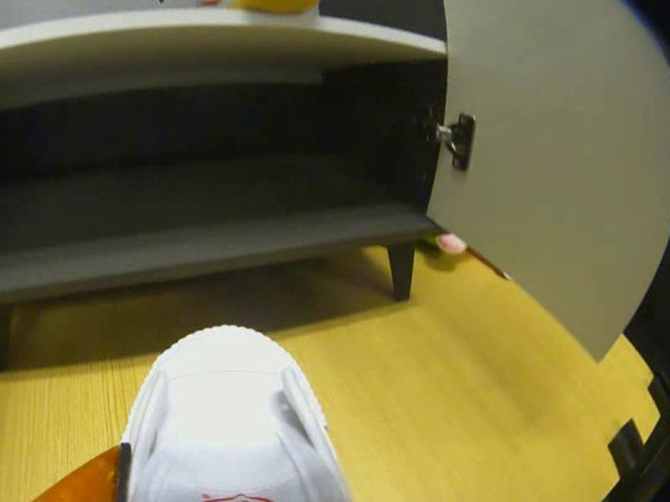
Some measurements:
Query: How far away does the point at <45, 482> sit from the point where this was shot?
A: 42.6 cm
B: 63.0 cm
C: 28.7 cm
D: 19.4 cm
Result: D
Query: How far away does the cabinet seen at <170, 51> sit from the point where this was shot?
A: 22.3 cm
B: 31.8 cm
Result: B
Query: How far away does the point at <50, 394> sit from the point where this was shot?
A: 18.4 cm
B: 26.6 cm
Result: B
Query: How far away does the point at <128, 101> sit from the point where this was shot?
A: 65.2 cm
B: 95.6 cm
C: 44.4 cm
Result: C
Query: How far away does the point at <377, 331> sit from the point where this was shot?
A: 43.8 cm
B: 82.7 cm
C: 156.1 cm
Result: A
